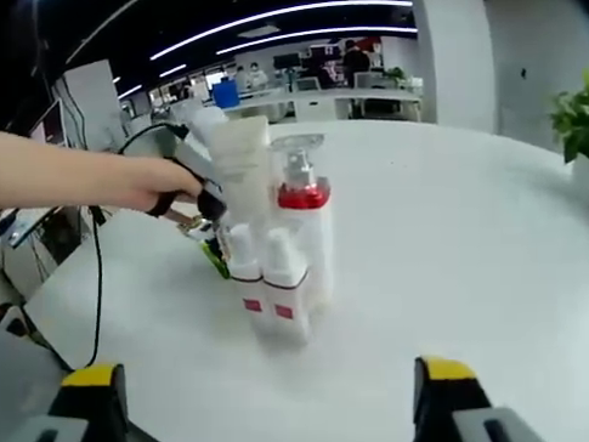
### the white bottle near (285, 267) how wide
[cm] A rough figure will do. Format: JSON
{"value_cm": 3}

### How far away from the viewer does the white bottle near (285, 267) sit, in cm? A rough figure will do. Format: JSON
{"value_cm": 17}

